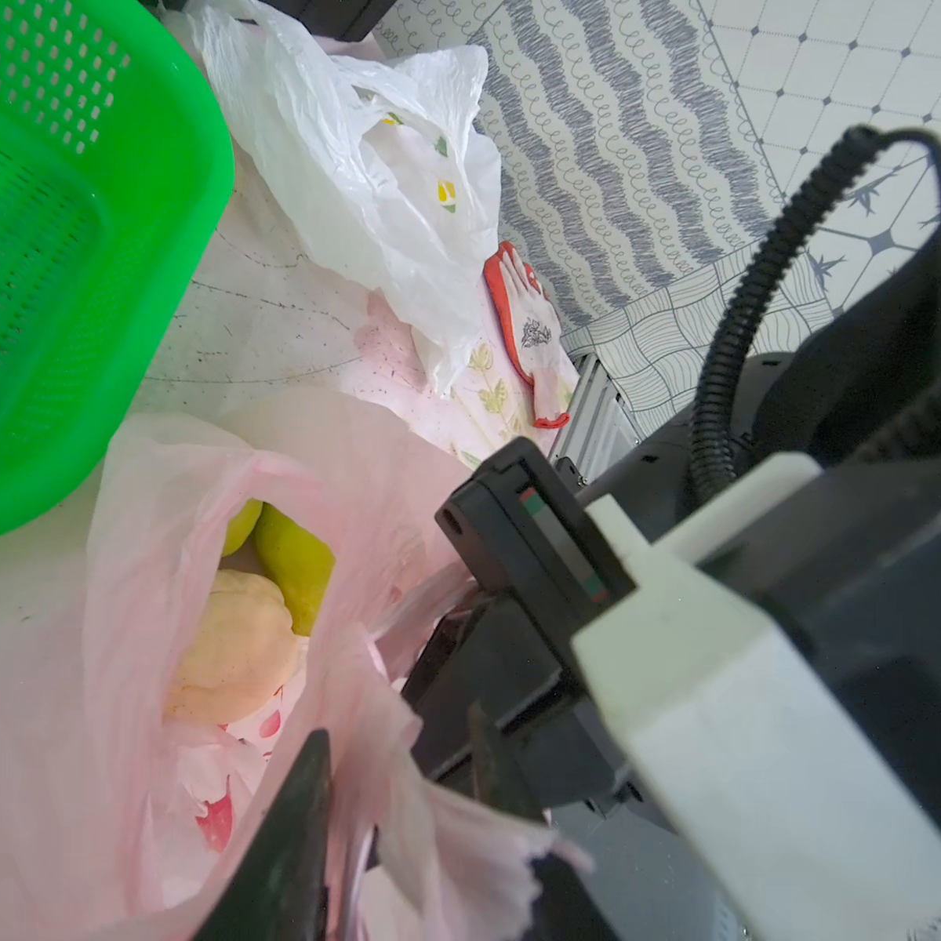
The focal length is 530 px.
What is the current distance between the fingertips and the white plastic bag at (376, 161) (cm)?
38.3
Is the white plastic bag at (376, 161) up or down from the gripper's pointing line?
up
